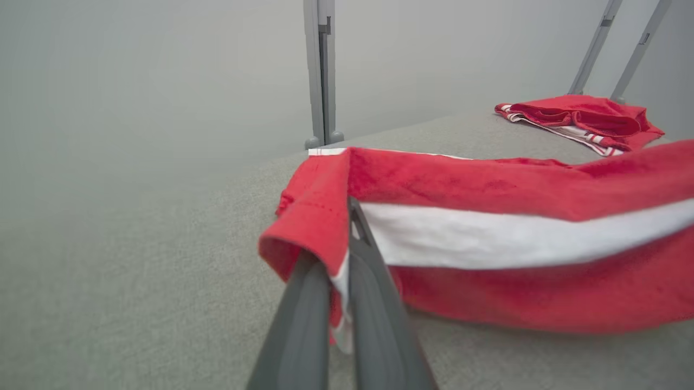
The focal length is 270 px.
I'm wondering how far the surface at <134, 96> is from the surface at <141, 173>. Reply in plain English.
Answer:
About 15.8 centimetres.
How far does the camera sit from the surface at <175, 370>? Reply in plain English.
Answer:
I'd say 14.9 centimetres.
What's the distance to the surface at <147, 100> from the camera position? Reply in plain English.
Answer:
I'd say 46.6 centimetres.
